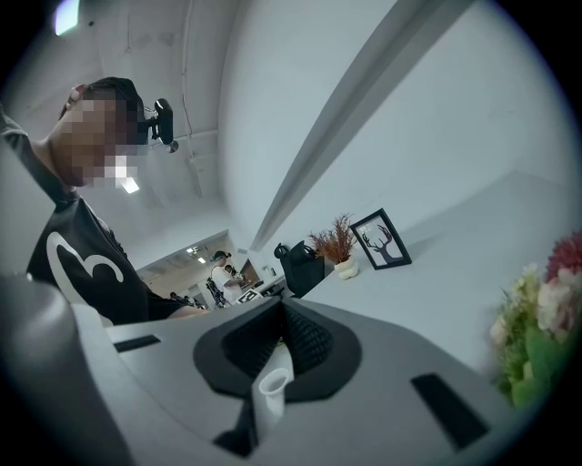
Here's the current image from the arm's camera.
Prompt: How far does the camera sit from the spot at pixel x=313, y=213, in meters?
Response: 1.123 meters

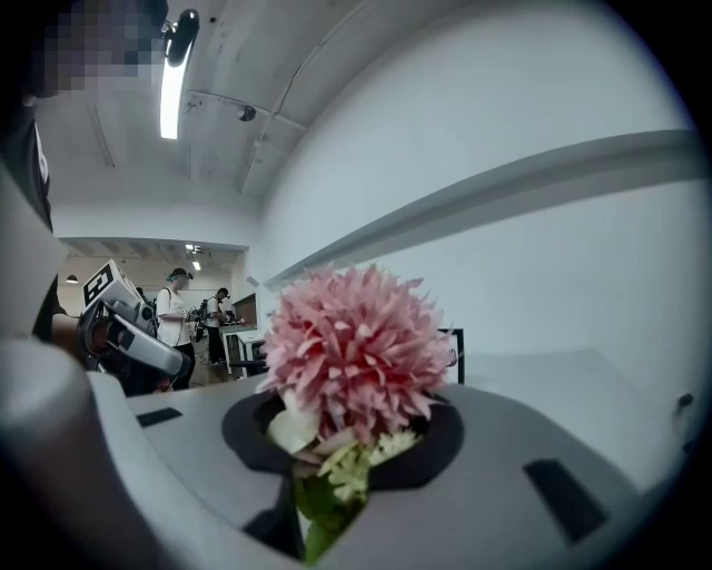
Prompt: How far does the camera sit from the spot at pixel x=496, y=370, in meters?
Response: 0.444 meters

